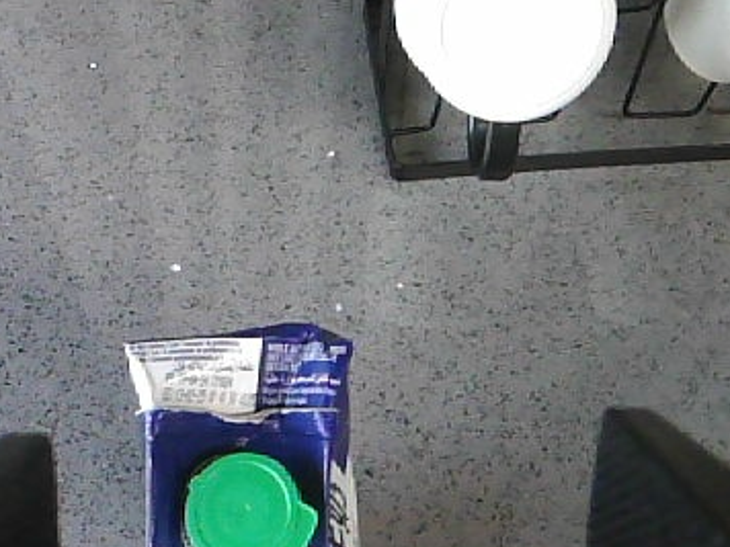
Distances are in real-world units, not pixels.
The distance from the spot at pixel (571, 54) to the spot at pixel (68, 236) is 0.272 m.
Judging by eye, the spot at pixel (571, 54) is 0.434 m from the camera.
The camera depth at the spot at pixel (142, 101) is 0.571 m.
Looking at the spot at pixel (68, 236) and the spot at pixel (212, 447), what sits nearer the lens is the spot at pixel (212, 447).
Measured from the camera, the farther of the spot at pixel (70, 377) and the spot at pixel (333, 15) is the spot at pixel (333, 15).
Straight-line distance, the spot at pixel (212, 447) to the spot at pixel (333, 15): 0.388 m.
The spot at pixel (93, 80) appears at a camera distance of 0.574 m.
